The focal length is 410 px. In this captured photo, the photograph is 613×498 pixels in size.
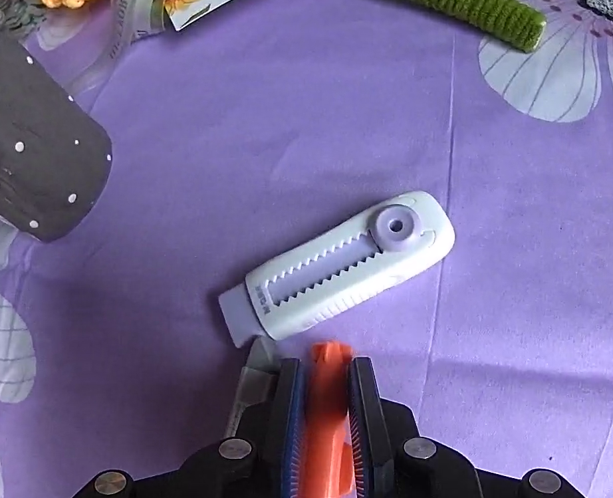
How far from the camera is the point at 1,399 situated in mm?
152

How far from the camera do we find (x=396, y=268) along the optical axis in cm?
12.0

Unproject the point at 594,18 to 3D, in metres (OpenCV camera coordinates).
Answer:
(0.157, -0.131, 0.159)

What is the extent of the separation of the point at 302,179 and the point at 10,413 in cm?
17.7

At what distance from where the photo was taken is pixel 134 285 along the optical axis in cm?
15.5

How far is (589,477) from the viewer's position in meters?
0.092

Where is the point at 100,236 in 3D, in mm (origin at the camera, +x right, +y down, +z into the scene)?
(-93, -6, 169)

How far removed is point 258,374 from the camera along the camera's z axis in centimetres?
12.2

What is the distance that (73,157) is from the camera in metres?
0.154

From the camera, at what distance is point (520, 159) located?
139mm

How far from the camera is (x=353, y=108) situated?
0.539 feet

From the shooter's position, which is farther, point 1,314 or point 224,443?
point 1,314

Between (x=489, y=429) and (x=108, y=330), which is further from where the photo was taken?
(x=108, y=330)

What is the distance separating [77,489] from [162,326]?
0.082m

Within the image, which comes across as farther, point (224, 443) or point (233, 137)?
point (233, 137)

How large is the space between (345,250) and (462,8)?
134 mm

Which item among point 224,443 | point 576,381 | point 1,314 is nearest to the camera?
point 224,443

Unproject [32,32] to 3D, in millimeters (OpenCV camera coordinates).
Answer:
(-269, -213, 293)

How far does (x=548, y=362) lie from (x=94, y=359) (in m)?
0.168

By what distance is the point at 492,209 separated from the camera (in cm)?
13.4

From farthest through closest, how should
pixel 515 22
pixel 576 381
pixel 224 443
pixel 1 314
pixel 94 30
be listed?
1. pixel 94 30
2. pixel 1 314
3. pixel 515 22
4. pixel 576 381
5. pixel 224 443

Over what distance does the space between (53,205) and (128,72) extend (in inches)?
3.92

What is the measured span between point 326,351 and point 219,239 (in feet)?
0.201
